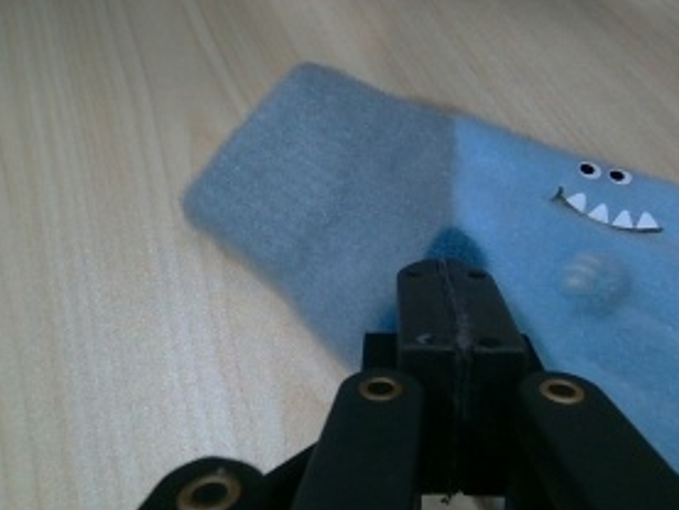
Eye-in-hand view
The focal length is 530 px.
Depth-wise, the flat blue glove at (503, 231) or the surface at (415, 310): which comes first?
the surface at (415, 310)
